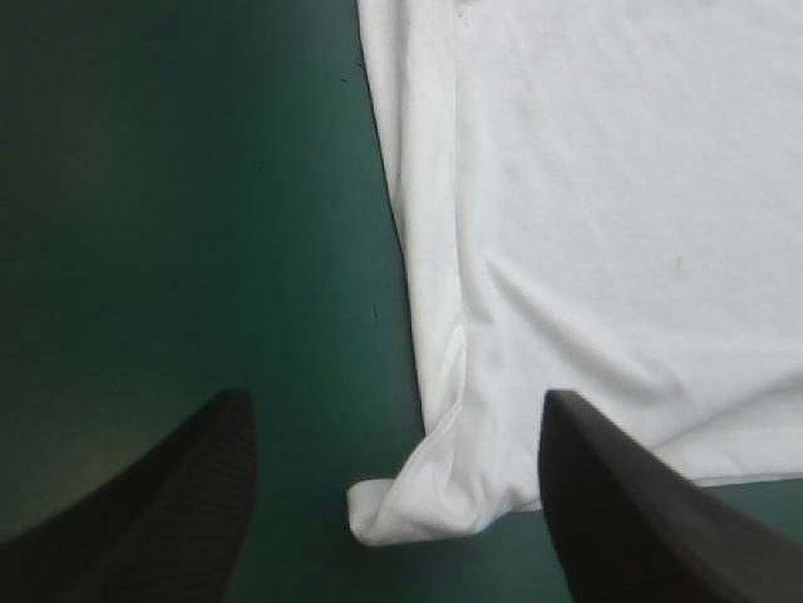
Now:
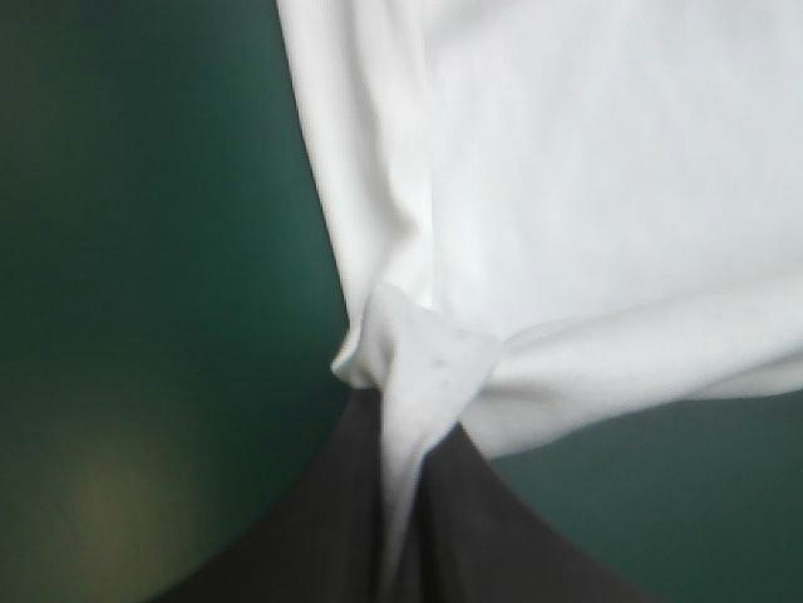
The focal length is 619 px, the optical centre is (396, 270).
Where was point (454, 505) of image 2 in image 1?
on the gripper
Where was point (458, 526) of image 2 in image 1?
on the gripper
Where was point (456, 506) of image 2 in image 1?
on the gripper
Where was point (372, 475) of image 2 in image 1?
on the gripper
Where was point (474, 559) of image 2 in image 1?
on the gripper
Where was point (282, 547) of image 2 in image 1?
on the gripper
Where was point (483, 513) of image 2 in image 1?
on the gripper
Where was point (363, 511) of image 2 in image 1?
on the gripper
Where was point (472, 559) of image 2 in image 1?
on the gripper
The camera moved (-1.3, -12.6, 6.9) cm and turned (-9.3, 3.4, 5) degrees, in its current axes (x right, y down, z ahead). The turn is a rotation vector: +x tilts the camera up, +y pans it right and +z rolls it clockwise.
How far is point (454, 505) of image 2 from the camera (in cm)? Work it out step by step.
Match in image 1: it moves with the camera, so can't triangulate
Depth by eye ~ 7.8 cm
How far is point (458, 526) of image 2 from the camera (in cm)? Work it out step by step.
Match in image 1: it moves with the camera, so can't triangulate
Depth by eye ~ 7.3 cm
